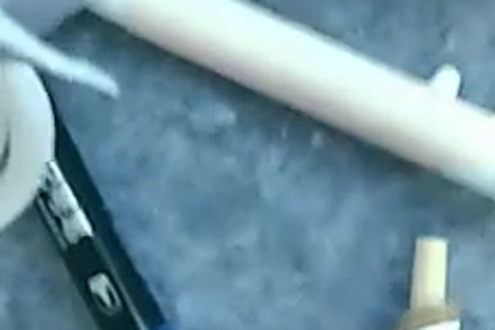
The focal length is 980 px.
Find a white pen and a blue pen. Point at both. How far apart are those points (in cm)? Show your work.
White pen: at (291, 64), depth ~ 15.7 cm
Blue pen: at (112, 285), depth ~ 15.7 cm
Difference across the image ~ 4.5 cm
Depth difference = 15.7 - 15.7 = 0.0 cm
Straight-line distance = sqrt(difference across the image**2 + depth difference**2) = sqrt(4.5**2 + 0.0**2) = 4.5 cm
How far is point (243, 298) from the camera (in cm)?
16.7
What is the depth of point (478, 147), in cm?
15.5
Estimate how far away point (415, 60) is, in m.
0.17
